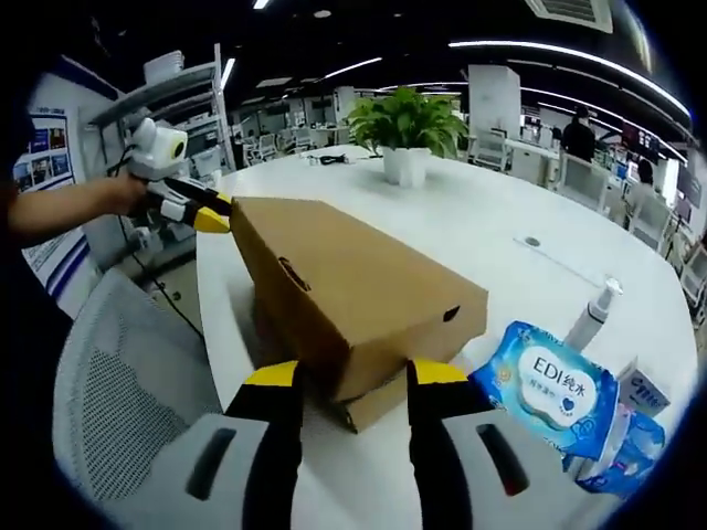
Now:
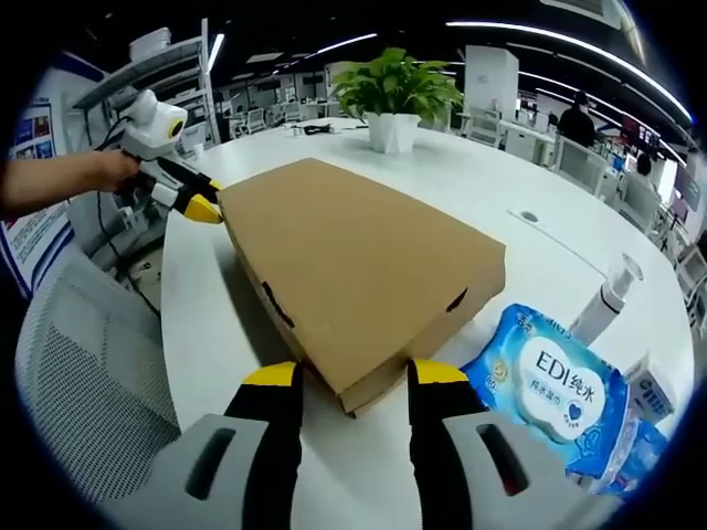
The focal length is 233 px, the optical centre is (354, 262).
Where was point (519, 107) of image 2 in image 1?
[523, 124]
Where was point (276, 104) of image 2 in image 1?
[286, 128]
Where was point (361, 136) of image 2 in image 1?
[376, 167]
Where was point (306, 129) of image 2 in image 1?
[322, 159]
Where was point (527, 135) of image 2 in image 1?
[532, 153]
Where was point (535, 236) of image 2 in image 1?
[536, 260]
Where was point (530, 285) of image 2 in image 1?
[530, 305]
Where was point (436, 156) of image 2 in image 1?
[447, 184]
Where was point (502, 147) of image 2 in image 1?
[508, 167]
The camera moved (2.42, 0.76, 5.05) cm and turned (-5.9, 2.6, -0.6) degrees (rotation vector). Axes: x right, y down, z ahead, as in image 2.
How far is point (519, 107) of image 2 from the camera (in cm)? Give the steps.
Same point in image 1: (523, 124)
Lens distortion: too large to triangulate
Estimated depth ~ 342.1 cm
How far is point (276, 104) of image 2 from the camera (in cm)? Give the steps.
Same point in image 1: (286, 128)
Lens distortion: too large to triangulate
Estimated depth ~ 483.2 cm
